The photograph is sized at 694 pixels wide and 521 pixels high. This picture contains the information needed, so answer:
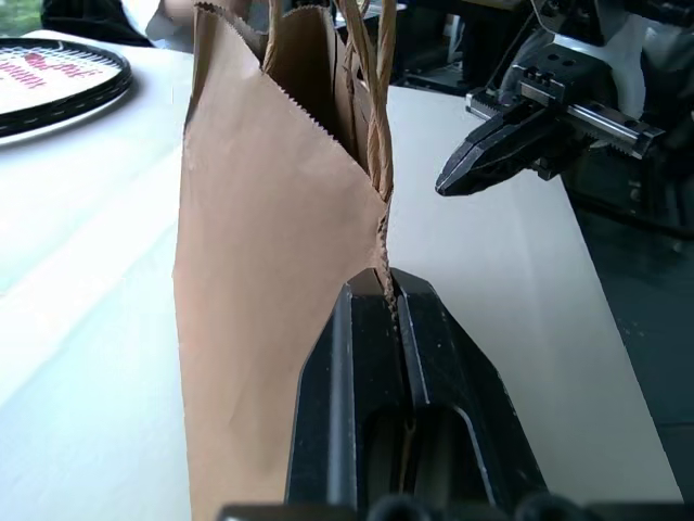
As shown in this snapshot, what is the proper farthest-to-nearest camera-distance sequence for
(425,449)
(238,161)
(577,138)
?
(577,138), (238,161), (425,449)

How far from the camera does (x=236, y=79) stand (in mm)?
148

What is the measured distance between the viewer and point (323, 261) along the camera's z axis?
101 mm

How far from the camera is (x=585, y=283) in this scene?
1.012 feet

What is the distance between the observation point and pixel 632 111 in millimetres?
223

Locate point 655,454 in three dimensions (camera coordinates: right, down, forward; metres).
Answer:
(0.155, 0.097, 0.215)

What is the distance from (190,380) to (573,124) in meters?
0.229

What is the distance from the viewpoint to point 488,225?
355 millimetres

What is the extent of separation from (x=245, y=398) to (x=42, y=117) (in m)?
0.409

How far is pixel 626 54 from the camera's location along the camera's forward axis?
0.214 metres

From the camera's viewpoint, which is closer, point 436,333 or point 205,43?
point 436,333

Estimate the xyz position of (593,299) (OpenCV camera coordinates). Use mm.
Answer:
(170, 25, 297)

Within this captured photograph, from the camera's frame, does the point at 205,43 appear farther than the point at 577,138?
No

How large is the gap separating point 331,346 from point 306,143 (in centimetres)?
6.3

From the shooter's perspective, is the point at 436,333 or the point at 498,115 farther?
the point at 498,115

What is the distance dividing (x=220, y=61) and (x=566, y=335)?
0.246 meters

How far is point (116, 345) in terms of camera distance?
0.232m

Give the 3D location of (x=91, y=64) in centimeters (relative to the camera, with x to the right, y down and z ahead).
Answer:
(-31.5, -24.3, 51.6)

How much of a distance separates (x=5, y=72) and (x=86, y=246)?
324 millimetres

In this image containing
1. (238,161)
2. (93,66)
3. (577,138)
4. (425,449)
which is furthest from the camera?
(93,66)

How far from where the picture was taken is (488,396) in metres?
0.063

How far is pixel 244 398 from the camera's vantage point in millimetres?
135

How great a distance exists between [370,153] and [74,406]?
198 millimetres
